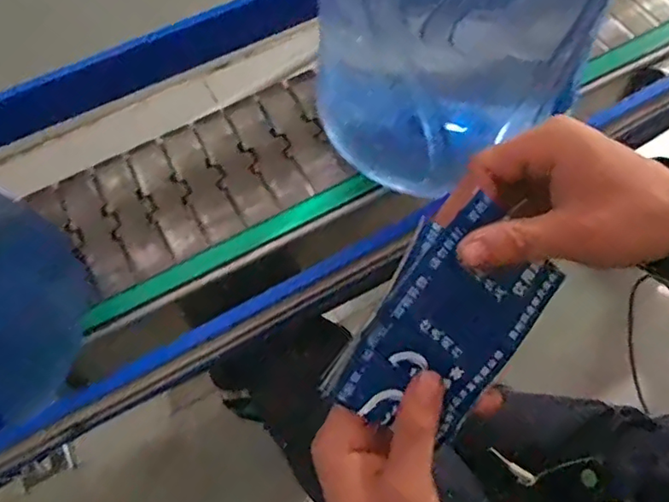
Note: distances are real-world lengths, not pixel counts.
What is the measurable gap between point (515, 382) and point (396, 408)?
1.265 m

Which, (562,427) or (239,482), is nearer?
(562,427)

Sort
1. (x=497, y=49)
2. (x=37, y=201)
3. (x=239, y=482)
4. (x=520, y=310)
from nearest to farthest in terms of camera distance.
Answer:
1. (x=520, y=310)
2. (x=497, y=49)
3. (x=37, y=201)
4. (x=239, y=482)

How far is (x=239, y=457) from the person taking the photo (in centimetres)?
122.9

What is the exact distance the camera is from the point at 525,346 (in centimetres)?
144.8

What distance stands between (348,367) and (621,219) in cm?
15.1

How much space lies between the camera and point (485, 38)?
0.443 metres

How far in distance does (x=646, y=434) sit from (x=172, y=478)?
0.950m

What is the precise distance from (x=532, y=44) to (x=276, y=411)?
0.445 m

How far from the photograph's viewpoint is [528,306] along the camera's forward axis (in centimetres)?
29.9

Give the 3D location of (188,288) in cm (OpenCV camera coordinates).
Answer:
(-14.2, 3.6, 55.3)

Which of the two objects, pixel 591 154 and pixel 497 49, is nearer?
pixel 591 154

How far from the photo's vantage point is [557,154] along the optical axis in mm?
273

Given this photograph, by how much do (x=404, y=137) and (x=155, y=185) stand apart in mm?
271

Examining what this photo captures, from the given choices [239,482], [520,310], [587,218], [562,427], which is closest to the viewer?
[587,218]

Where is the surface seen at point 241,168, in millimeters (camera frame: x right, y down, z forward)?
(-99, -90, 608)

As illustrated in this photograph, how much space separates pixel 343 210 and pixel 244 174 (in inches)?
4.61

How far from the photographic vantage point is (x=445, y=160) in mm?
504

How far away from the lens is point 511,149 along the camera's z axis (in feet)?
0.932

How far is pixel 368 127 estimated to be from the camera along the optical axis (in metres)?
0.526

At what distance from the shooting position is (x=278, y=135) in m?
0.623

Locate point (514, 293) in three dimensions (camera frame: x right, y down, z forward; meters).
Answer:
(0.097, 0.022, 0.297)
